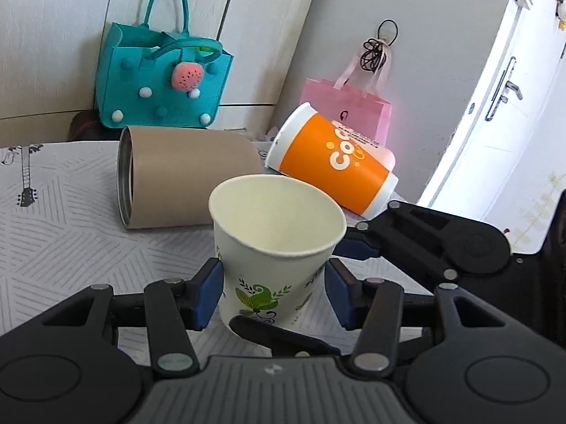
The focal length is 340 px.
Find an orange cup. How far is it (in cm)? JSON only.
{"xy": [312, 149], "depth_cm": 35.0}
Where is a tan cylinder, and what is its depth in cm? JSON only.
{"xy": [171, 170], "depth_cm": 21.7}
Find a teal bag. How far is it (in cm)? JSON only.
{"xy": [158, 79], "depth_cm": 66.3}
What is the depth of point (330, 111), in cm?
100.8
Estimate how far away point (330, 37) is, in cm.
107.5
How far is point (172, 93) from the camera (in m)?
0.71
